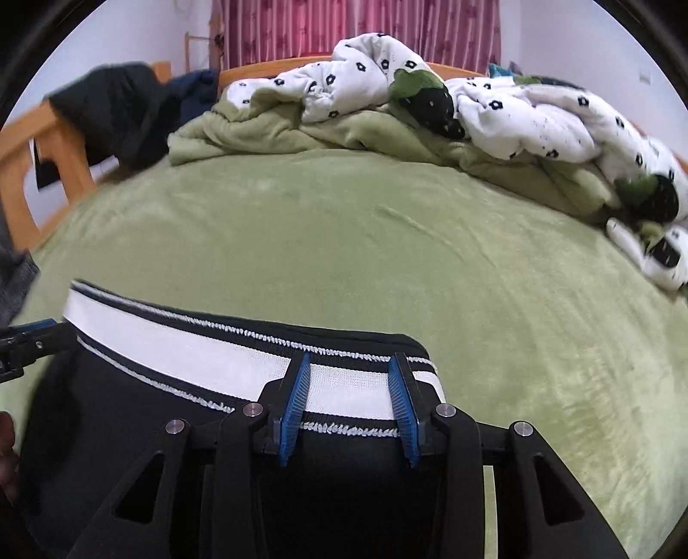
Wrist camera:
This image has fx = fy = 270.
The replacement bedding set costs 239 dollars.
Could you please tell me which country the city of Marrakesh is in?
Morocco
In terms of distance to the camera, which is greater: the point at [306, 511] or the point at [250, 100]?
the point at [250, 100]
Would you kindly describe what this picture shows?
A gripper with blue-lined jaws is at a black fabric item with a white stripe on a green-covered bed, with rumpled bedding, dark clothes and pink curtains in the background.
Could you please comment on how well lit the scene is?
The scene is lit well enough to make out the main objects clearly.
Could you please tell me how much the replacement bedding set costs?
239 dollars
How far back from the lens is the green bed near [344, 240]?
0.28 m
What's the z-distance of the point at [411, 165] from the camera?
0.47 m
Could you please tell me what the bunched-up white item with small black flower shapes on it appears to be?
It appears to be a rumpled blanket or quilt.
